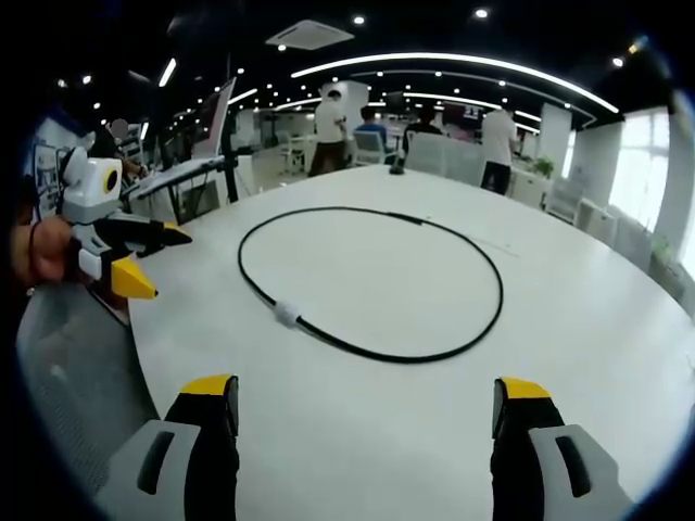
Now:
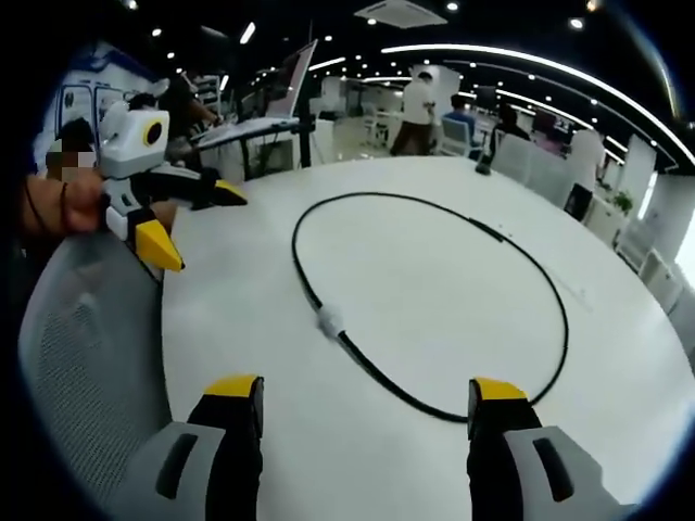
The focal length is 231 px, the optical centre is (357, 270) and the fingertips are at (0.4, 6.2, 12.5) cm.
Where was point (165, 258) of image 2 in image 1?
[141, 288]
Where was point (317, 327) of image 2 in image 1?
[276, 321]
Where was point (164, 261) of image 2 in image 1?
[140, 290]
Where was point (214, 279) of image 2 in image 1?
[178, 308]
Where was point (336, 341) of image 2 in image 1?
[295, 327]
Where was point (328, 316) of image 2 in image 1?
[283, 307]
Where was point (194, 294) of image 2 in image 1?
[163, 326]
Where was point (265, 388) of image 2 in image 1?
[239, 386]
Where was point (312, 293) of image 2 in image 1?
[265, 296]
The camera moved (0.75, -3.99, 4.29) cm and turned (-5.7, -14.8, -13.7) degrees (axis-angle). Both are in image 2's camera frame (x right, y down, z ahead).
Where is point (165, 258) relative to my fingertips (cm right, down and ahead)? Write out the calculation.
Match in image 1: (141, 288)
Lens distortion: too large to triangulate
Depth by eye ≈ 14.5 cm
Right of the camera ≈ -16.3 cm
Down from the camera ≈ -1.0 cm
Offset = (right, down, depth) - fingertips = (-16.3, -1.0, 14.5) - (0.4, 6.2, 12.5) = (-16.7, -7.2, 2.0) cm
Between the fingers? no
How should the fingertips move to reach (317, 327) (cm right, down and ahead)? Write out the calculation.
Match in image 1: (276, 321)
Lens distortion: small
Without the rotation = (276, 321) rotated by (5.7, 14.8, 13.7) degrees = (333, 283)
Parallax in y = 283 - 327 = -44 px
Pixels from centre = 283 - 270 = 13 px
Depth = (focal length * move down - pixels from centre * move ahead) / parallax = (231 * (-3.99) - 13 * 4.29) / (-44) = (-921.69 - 55.77) / (-44) = -977.46 / (-44) = 22.2 cm
Right of the camera ≈ -4.0 cm
Down from the camera ≈ 5.6 cm
Offset = (right, down, depth) - fingertips = (-4.0, 5.6, 22.2) - (0.4, 6.2, 12.5) = (-4.4, -0.6, 9.7) cm
Between the fingers? no
